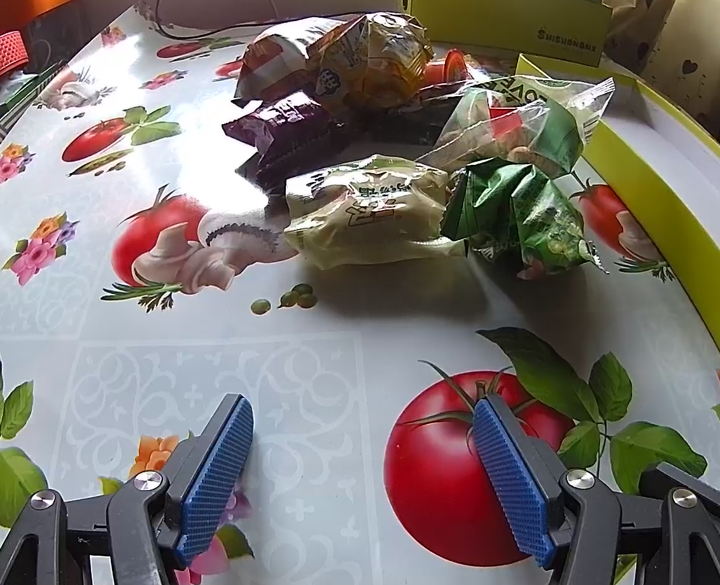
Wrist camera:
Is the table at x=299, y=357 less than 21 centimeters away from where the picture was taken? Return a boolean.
true
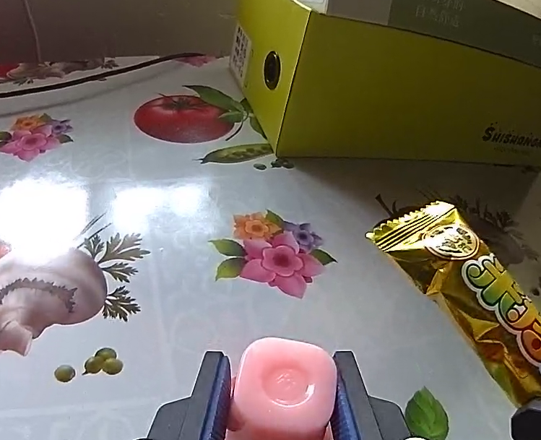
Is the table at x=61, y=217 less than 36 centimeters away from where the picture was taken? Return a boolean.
true
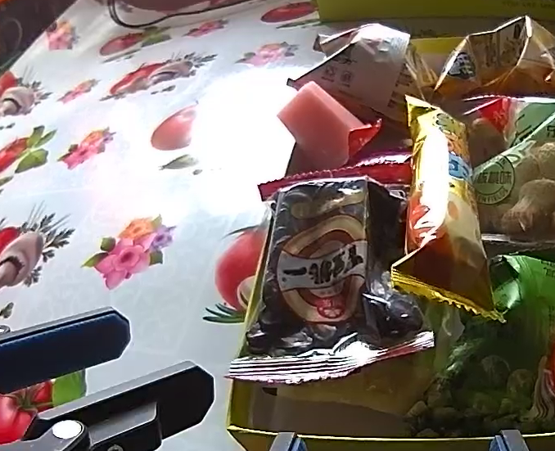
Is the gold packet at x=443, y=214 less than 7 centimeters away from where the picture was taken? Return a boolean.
false
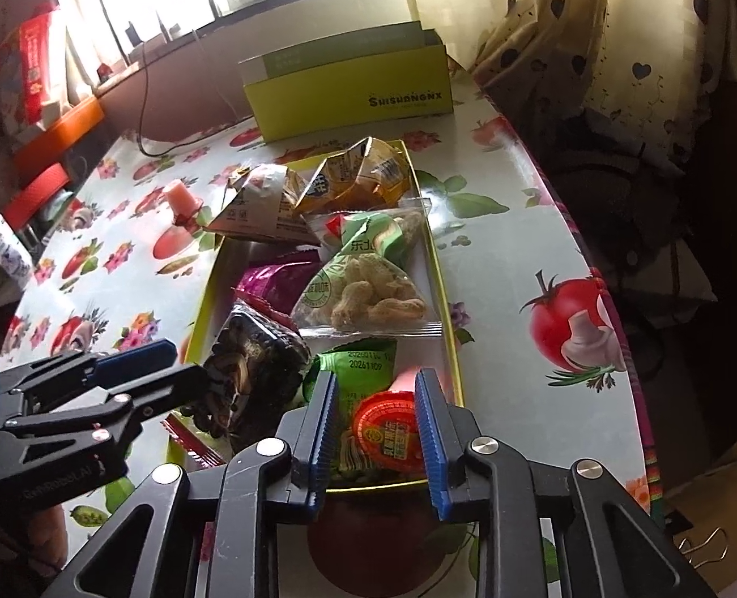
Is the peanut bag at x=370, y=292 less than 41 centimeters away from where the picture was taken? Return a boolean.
true
